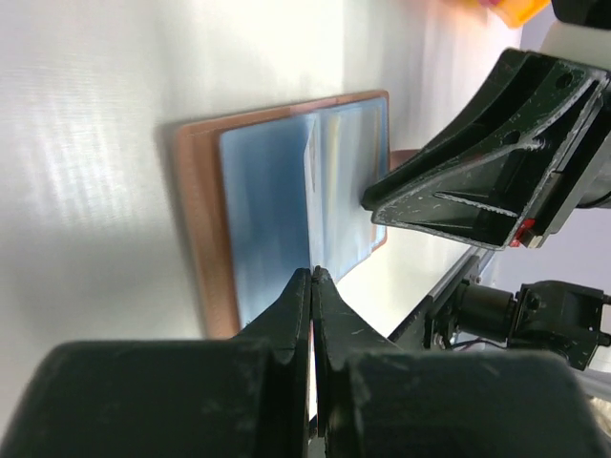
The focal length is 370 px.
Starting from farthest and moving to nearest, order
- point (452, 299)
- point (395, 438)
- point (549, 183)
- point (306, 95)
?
point (452, 299), point (549, 183), point (306, 95), point (395, 438)

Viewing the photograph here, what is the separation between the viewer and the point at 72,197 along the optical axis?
101 millimetres

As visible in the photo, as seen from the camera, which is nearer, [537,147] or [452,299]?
[537,147]

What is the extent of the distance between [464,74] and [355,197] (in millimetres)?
239

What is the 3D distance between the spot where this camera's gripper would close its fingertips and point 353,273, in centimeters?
10.1

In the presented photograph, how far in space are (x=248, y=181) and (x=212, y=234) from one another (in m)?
0.02

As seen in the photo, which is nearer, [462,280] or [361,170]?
[361,170]

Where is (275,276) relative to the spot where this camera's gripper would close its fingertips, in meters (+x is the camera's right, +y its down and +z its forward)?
(-0.016, 0.001, 0.015)

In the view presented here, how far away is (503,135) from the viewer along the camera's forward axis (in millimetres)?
190

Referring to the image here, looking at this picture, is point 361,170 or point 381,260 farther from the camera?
point 381,260

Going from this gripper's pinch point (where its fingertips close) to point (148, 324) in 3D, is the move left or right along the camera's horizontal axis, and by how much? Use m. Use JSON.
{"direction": "left", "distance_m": 0.056}

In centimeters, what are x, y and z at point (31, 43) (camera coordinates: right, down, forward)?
(-6.6, -4.4, 8.8)

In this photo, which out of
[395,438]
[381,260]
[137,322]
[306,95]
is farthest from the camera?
[381,260]

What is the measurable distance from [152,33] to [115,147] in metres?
0.04

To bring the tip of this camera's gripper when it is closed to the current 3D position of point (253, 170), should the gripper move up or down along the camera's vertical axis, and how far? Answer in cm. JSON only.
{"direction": "up", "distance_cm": 4.2}

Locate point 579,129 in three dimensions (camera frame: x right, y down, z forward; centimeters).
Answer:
(13.3, -4.9, 18.1)

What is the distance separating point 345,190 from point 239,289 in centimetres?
8.3

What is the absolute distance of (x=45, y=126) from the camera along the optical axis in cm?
9.3

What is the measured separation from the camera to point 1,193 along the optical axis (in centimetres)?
8.8

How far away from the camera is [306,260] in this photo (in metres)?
0.18

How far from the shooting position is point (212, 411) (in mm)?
30

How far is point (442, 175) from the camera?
0.650ft

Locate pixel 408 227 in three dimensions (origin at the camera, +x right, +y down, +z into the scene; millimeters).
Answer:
(57, -1, 216)

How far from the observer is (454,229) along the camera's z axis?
22.0 centimetres

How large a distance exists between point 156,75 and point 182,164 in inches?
1.10

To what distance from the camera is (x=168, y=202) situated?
0.12 meters

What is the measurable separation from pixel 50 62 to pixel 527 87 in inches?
8.63
